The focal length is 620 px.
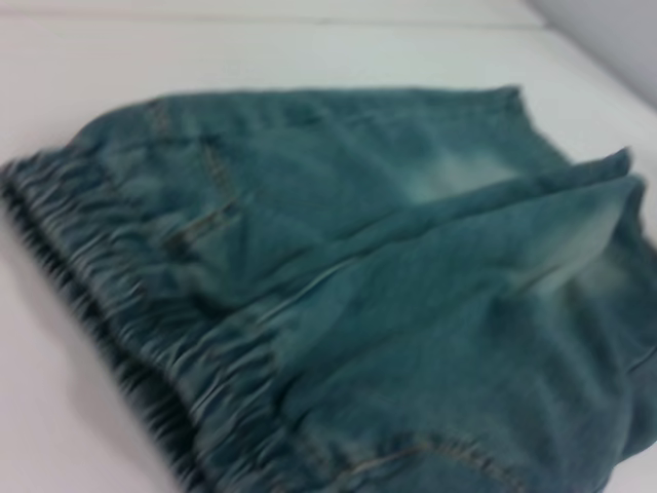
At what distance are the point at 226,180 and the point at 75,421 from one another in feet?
0.47

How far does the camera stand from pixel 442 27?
708mm

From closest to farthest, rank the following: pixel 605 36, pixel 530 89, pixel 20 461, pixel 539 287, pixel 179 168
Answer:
pixel 20 461 < pixel 179 168 < pixel 539 287 < pixel 530 89 < pixel 605 36

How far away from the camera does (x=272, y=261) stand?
301mm

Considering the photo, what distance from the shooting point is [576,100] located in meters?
0.73

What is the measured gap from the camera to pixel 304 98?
1.422ft

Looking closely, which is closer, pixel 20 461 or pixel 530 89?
pixel 20 461

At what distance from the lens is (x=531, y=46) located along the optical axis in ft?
2.61

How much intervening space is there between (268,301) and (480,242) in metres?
0.16

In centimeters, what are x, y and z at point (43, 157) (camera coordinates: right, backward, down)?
(-12.1, -27.6, -4.1)

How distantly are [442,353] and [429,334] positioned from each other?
0.039 feet

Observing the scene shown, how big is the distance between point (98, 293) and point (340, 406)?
109mm

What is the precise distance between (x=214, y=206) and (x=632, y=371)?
0.28 meters

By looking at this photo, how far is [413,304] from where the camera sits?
33.1 centimetres

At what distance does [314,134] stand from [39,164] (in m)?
0.19

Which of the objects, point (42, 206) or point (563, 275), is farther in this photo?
point (563, 275)

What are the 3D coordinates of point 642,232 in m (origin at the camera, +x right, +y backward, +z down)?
(0.264, -0.520, -0.015)

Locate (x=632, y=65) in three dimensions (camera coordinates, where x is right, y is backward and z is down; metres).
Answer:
(0.419, -0.850, -0.249)

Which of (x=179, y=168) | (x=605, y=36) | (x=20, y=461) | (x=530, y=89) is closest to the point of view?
(x=20, y=461)

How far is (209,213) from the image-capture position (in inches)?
11.85

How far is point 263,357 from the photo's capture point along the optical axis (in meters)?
0.26

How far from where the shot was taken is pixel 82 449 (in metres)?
0.23

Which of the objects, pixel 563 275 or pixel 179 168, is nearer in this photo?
pixel 179 168
